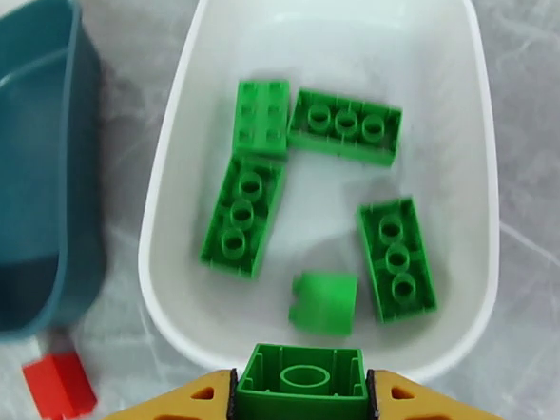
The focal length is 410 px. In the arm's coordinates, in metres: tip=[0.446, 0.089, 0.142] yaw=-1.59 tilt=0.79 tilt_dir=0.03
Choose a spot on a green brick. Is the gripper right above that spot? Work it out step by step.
Green brick: pixel (393, 244)
Going straight down, the gripper lands at: (308, 391)
Error right in the picture ≈ 0.042 m
Error up in the picture ≈ 0.056 m
Picture right, in the arm's axes = (cos(yaw), sin(yaw)) = (cos(-1.59), sin(-1.59)) = (-0.019, -1.000)
Picture up, in the arm's axes = (-sin(yaw), cos(yaw)) = (1.000, -0.019)
Move = error right × picture right + error up × picture up = 0.042 × (-0.019, -1.000) + 0.056 × (1.000, -0.019) = (0.055, -0.043) m
Goal = tip + move = (0.446, 0.089) + (0.055, -0.043) = (0.501, 0.046) m
Length of the move = √(0.055² + (-0.043)²) = 0.070 m
Lined up (within 0.02 m)? 0.070 ≥ 0.02, so no
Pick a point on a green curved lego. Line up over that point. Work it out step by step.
Green curved lego: pixel (321, 310)
Going straight down, the gripper lands at: (308, 391)
Error right in the picture ≈ 0.004 m
Error up in the picture ≈ 0.022 m
Picture right, in the arm's axes = (cos(yaw), sin(yaw)) = (cos(-1.59), sin(-1.59)) = (-0.019, -1.000)
Picture up, in the arm's axes = (-sin(yaw), cos(yaw)) = (1.000, -0.019)
Move = error right × picture right + error up × picture up = 0.004 × (-0.019, -1.000) + 0.022 × (1.000, -0.019) = (0.022, -0.004) m
Goal = tip + move = (0.446, 0.089) + (0.022, -0.004) = (0.468, 0.085) m
Length of the move = √(0.022² + (-0.004)²) = 0.022 m
Already lined up (within 0.02 m)? 0.022 ≥ 0.02, so no
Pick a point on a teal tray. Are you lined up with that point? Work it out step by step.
Teal tray: pixel (9, 248)
Going straight down, the gripper lands at: (308, 391)
Error right in the picture ≈ -0.225 m
Error up in the picture ≈ 0.052 m
Picture right, in the arm's axes = (cos(yaw), sin(yaw)) = (cos(-1.59), sin(-1.59)) = (-0.019, -1.000)
Picture up, in the arm's axes = (-sin(yaw), cos(yaw)) = (1.000, -0.019)
Move = error right × picture right + error up × picture up = -0.225 × (-0.019, -1.000) + 0.052 × (1.000, -0.019) = (0.056, 0.224) m
Goal = tip + move = (0.446, 0.089) + (0.056, 0.224) = (0.502, 0.313) m
Length of the move = √(0.056² + 0.224²) = 0.231 m
Lined up (within 0.02 m)? 0.231 ≥ 0.02, so no
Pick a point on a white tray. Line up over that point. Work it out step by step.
White tray: pixel (366, 23)
Going straight down, the gripper lands at: (308, 391)
Error right in the picture ≈ 0.041 m
Error up in the picture ≈ 0.216 m
Picture right, in the arm's axes = (cos(yaw), sin(yaw)) = (cos(-1.59), sin(-1.59)) = (-0.019, -1.000)
Picture up, in the arm's axes = (-sin(yaw), cos(yaw)) = (1.000, -0.019)
Move = error right × picture right + error up × picture up = 0.041 × (-0.019, -1.000) + 0.216 × (1.000, -0.019) = (0.215, -0.045) m
Goal = tip + move = (0.446, 0.089) + (0.215, -0.045) = (0.661, 0.044) m
Length of the move = √(0.215² + (-0.045)²) = 0.220 m
Already lined up (within 0.02 m)? 0.220 ≥ 0.02, so no
